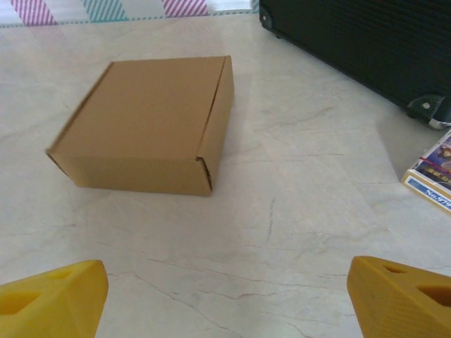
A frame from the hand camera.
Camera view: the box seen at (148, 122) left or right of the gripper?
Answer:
left
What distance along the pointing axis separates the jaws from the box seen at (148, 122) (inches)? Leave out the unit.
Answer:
7.3
